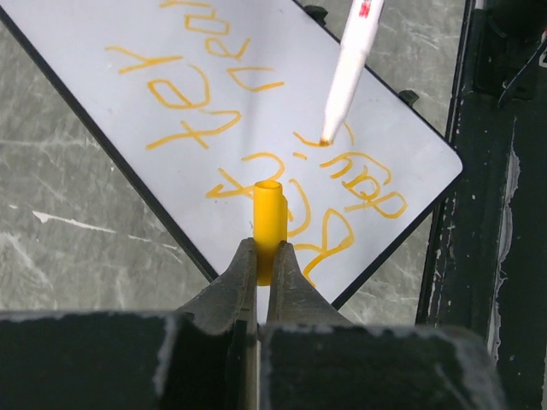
| depth to the surface at column 129, row 56 | 28 cm |
| camera-to-surface at column 197, row 371 distance | 4 cm |
| sensor-to-surface at column 404, row 110 distance | 39 cm |
